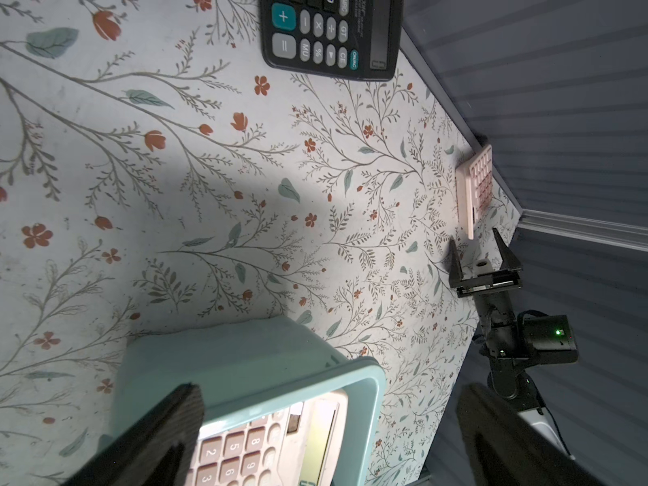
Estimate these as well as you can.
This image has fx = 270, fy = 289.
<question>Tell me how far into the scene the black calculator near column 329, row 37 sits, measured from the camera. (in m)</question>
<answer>0.270 meters</answer>
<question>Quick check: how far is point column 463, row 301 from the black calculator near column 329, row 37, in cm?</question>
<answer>56.6 centimeters</answer>
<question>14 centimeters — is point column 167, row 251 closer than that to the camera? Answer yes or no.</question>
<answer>no</answer>
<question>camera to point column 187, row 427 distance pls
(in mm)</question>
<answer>88 millimeters</answer>
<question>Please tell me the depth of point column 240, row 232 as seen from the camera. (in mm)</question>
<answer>286 millimeters</answer>
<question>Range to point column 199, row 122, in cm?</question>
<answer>24.2 centimeters</answer>
